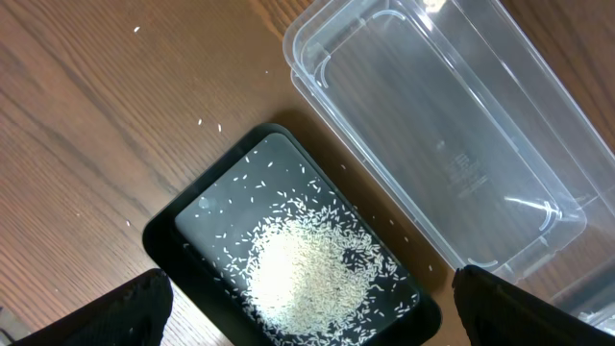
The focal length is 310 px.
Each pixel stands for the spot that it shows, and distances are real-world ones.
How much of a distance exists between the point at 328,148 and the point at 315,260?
0.124 metres

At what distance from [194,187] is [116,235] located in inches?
4.38

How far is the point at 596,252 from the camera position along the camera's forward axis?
13.05 inches

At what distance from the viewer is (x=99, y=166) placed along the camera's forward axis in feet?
1.118

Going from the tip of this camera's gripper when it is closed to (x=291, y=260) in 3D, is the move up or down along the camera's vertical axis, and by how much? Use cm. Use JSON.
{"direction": "down", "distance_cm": 6.2}

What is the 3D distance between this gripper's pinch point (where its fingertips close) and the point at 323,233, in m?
0.246

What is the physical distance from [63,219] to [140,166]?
0.113m

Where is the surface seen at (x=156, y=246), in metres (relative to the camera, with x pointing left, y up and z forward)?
(0.163, -0.078, 0.331)

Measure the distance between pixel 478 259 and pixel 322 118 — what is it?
22.6 centimetres

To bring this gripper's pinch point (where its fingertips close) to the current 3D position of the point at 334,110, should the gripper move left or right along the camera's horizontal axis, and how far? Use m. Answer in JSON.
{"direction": "right", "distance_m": 0.027}

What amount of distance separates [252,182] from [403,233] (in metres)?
0.171

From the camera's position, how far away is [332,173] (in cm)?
33.1

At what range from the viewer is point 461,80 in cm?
31.3

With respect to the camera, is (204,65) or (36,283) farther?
(36,283)

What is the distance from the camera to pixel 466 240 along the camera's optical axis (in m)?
0.334

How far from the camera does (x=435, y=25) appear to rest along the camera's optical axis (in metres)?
0.307

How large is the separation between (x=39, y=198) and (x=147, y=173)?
0.131 metres

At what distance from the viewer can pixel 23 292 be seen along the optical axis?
14.36 inches

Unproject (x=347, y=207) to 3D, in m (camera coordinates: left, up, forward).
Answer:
(-0.041, -0.036, 0.335)

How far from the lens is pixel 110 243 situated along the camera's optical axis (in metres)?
0.353

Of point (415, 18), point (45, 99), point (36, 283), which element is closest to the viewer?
point (415, 18)

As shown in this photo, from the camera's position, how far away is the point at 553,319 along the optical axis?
0.062 m

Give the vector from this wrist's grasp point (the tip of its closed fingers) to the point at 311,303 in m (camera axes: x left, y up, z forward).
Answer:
(-0.004, -0.112, 0.255)

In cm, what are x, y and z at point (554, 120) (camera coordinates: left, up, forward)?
(-25.0, 5.4, 31.5)

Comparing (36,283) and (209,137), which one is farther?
(36,283)

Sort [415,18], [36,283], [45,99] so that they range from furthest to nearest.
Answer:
[36,283], [45,99], [415,18]
